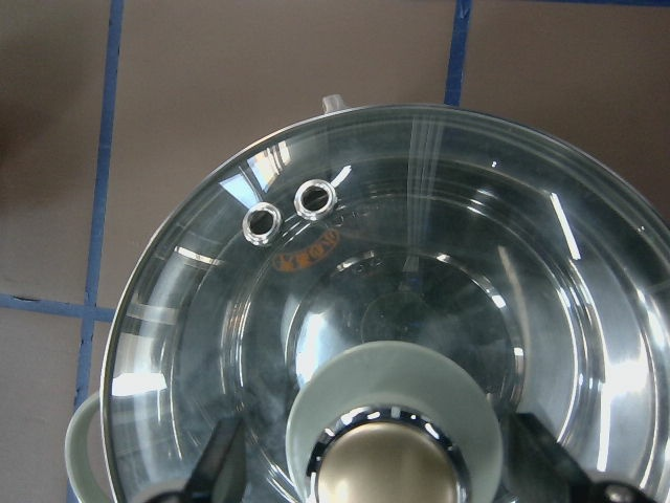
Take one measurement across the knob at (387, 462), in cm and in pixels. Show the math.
Physical size ≈ 3.4 cm
Opposite edges: (321, 462), (451, 462)
Size in the image = 451 - 321 = 130 px
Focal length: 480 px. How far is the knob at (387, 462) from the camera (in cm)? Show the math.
Depth = focal length × physical size / size in the image = 480 × 3.4 / 130 = 12.6 cm
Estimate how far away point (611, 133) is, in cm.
29.9
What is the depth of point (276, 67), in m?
0.330
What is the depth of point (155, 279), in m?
0.201
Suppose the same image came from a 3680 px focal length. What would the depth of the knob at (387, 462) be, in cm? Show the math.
Depth = focal length × physical size / size in the image = 3680 × 3.4 / 130 = 96.2 cm
